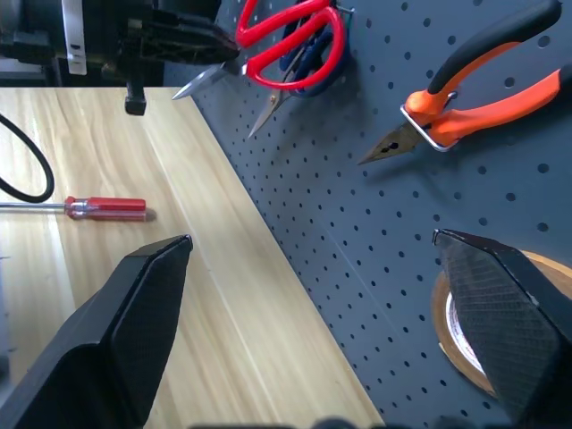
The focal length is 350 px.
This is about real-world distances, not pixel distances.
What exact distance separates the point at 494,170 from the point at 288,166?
0.752 ft

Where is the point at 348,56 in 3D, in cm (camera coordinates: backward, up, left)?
(-29.6, 13.4, -5.5)

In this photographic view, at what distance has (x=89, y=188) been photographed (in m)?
0.425

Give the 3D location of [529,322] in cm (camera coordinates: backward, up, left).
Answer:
(-6.6, -2.0, -4.7)

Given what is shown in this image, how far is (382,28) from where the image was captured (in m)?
0.263

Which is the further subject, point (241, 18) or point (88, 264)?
point (88, 264)

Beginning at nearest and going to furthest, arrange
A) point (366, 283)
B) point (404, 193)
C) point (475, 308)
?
point (475, 308) < point (404, 193) < point (366, 283)

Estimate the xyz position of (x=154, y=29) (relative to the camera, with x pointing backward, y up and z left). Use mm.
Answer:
(-238, 127, 88)

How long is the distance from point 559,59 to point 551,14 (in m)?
0.050

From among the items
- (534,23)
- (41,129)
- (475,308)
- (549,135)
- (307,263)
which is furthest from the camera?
(41,129)

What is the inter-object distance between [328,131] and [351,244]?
11.0 cm

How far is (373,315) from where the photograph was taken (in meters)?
0.335

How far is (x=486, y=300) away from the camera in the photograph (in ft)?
0.263

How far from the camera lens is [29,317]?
0.311 meters

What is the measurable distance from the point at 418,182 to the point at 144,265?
23.2 centimetres

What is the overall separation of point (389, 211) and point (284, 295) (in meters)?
0.176

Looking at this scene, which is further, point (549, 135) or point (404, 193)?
point (404, 193)

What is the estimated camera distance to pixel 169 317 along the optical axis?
0.288 feet

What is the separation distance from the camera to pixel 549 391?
0.209 ft

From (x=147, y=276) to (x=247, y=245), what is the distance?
1.208ft

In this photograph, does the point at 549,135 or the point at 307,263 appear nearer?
the point at 549,135

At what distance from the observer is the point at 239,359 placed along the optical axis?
1.137ft

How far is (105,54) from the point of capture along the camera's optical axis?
9.13 inches
